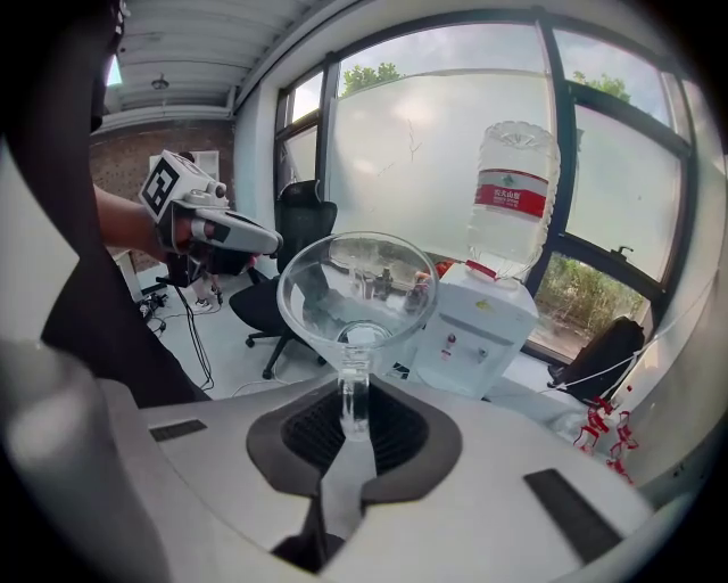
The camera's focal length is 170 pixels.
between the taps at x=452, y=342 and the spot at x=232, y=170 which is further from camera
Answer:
The spot at x=232, y=170 is farther.
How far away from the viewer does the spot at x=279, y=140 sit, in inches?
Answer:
66 in.
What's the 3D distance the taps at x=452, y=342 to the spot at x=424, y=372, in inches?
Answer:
Around 9 in.
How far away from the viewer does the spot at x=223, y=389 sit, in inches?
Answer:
That's 32 in.
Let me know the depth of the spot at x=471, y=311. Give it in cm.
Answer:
Looks like 45 cm.
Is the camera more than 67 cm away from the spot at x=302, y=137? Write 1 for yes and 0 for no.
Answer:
1
